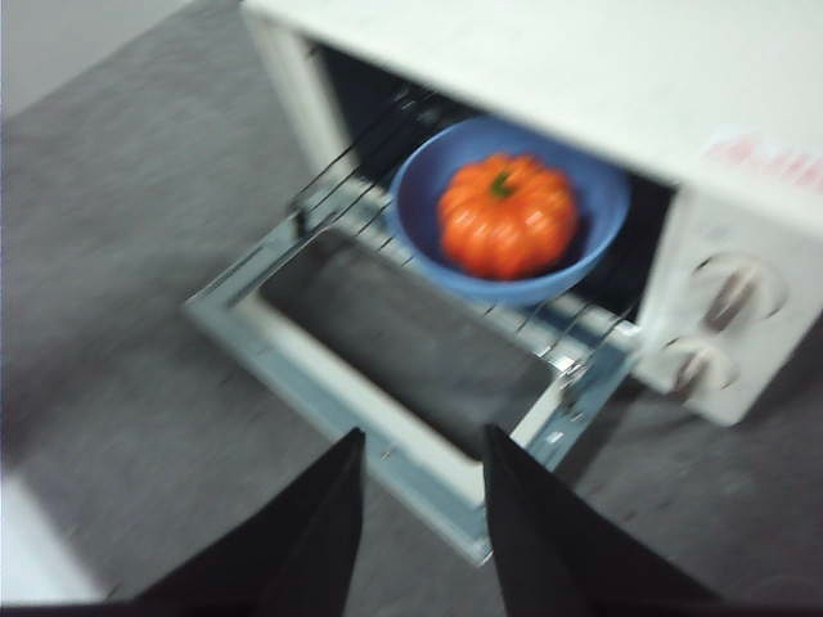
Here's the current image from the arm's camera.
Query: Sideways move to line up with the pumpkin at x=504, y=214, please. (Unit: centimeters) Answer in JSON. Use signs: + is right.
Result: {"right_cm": 4.7}
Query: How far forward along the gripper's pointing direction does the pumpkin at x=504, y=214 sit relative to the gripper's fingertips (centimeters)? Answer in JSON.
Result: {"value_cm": 22.1}
